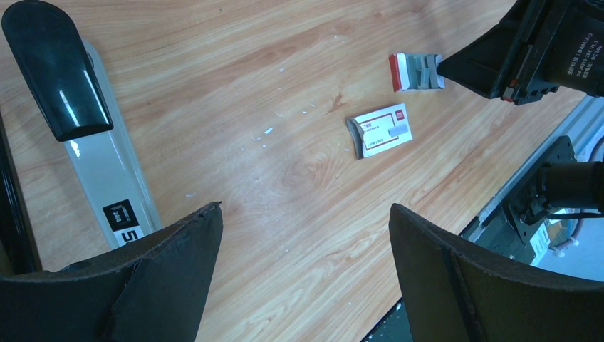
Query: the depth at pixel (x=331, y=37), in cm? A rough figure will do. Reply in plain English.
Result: Seen from the camera, pixel (x=331, y=37) lies at a depth of 29cm.
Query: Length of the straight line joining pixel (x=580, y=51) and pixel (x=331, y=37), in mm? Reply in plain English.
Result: The direct distance between pixel (x=580, y=51) and pixel (x=331, y=37) works out to 195mm.
